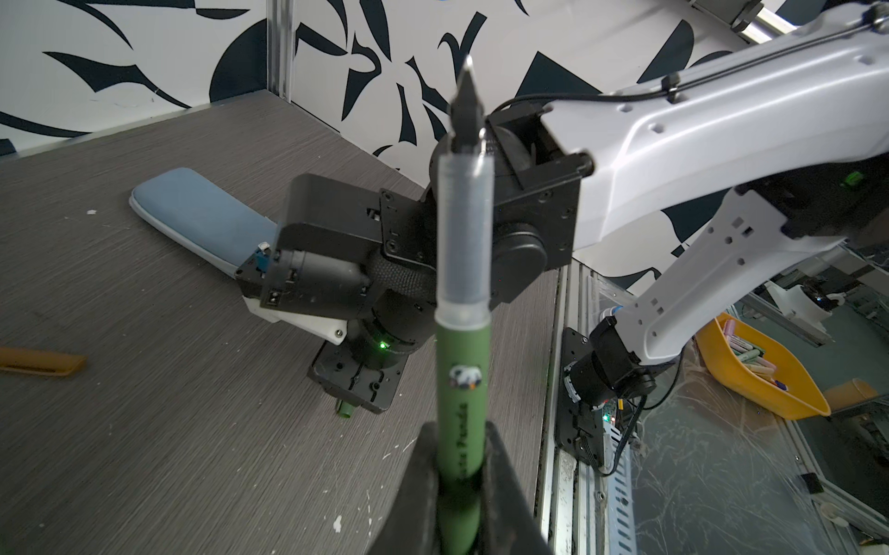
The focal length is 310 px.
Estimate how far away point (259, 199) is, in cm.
46.2
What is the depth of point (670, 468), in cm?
45.9
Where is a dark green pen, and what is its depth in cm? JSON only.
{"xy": [461, 375], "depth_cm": 6.0}
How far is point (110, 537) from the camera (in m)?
0.223
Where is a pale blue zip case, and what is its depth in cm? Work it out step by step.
Pixel: (201, 216)
Edge pixels: (183, 246), (220, 188)
Size in the image = √((220 − 183)² + (246 − 188)²) = 69 px
True size ≈ 8.0 cm
Depth = focal length × true size ÷ size in the image = 310 × 8.0 ÷ 69 = 35.9 cm
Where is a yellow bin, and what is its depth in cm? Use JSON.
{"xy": [760, 375], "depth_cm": 65.5}
